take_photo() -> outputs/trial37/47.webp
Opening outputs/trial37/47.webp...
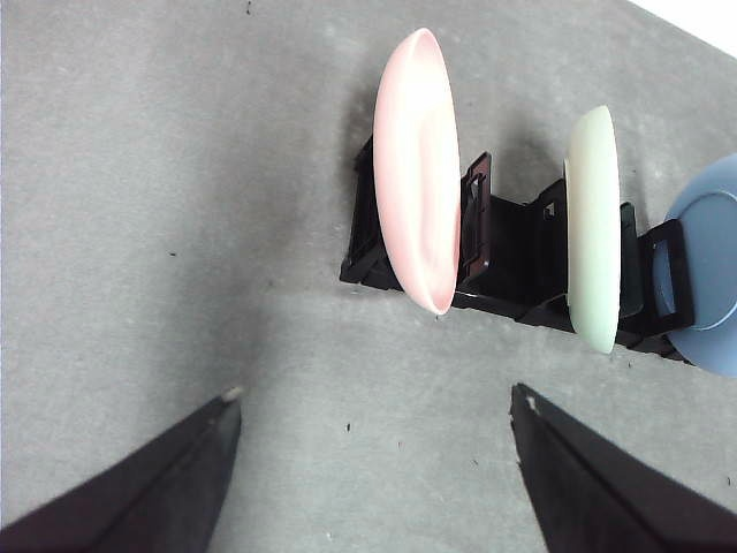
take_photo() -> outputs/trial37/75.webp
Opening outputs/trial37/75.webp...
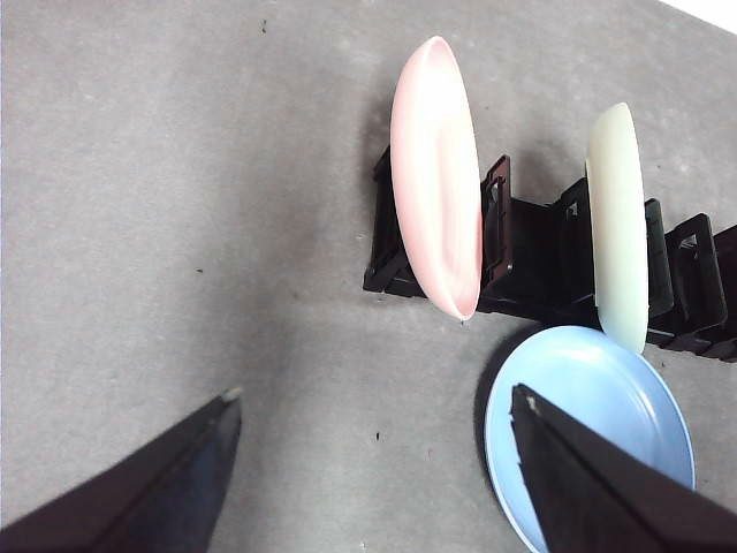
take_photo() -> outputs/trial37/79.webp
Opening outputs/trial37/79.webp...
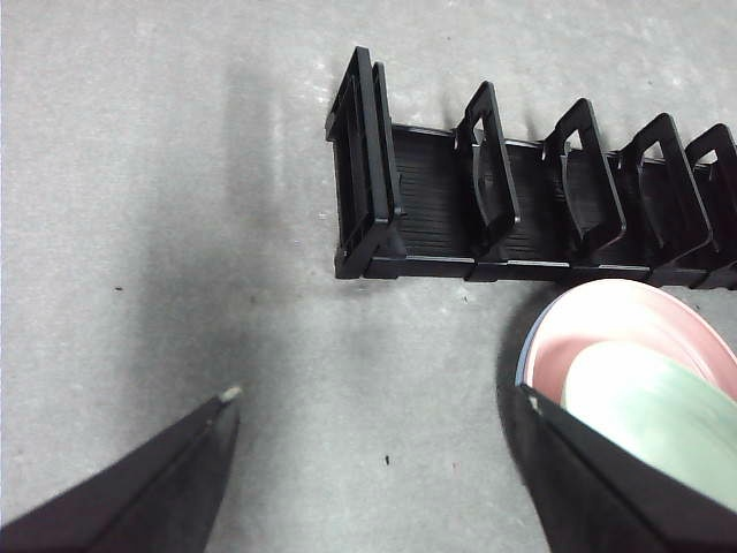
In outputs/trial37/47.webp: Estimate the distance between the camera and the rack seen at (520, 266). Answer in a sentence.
It's 49.0 cm away.
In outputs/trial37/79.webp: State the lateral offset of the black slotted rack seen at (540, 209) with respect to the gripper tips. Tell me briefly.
Roughly 12.5 cm to the right.
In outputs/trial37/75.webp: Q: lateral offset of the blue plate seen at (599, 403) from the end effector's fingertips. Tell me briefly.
Approximately 18.9 cm to the right.
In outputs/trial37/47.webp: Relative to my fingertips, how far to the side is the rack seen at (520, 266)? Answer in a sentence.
That's 13.3 cm to the right.
